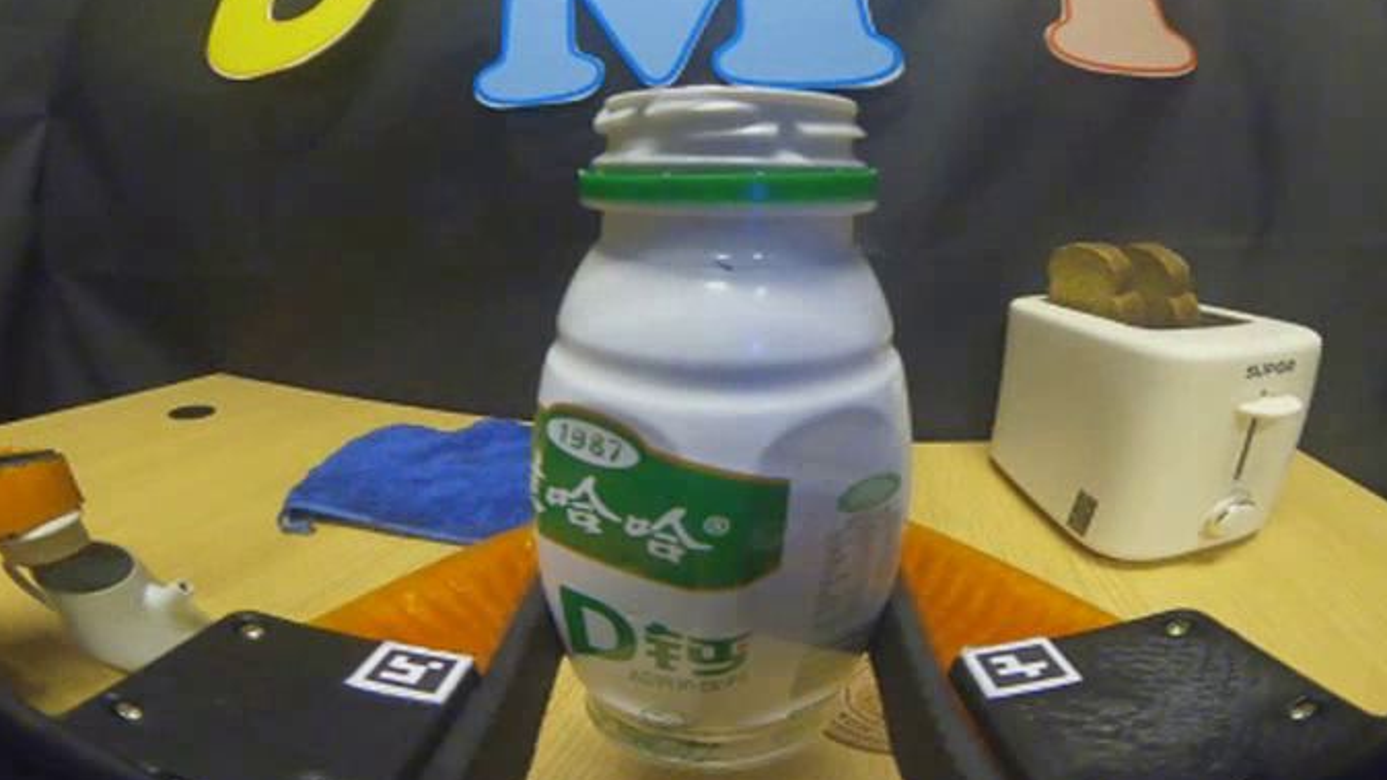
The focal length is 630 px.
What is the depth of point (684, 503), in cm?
7.7
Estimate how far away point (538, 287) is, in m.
0.514
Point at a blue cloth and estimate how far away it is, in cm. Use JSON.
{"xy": [429, 484], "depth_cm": 35.9}
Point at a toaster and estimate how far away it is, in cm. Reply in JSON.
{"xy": [1151, 412], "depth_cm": 23.3}
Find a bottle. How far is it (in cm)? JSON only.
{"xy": [721, 416], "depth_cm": 7.5}
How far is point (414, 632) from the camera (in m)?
0.084
